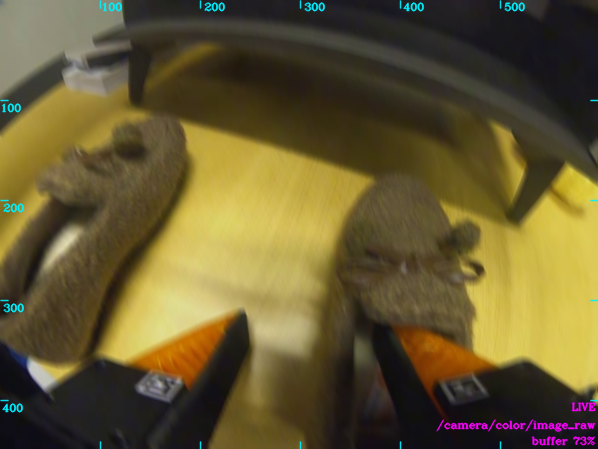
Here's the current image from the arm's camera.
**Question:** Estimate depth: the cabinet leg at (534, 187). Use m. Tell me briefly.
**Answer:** Somewhere near 0.188m.

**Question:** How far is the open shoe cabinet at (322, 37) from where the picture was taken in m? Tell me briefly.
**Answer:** 0.143m, roughly.

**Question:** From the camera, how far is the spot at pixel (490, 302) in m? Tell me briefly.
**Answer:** About 0.177m from the camera.

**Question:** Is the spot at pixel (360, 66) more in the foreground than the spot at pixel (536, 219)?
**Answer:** yes

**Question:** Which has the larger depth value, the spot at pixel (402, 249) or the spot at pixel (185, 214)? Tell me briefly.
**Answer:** The spot at pixel (185, 214) lies farther out.

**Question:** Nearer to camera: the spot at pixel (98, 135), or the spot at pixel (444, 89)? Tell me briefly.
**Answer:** The spot at pixel (444, 89) sits closer.

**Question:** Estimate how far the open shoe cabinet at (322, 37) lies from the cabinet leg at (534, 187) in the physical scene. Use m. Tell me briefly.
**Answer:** It comes to 0.246m.

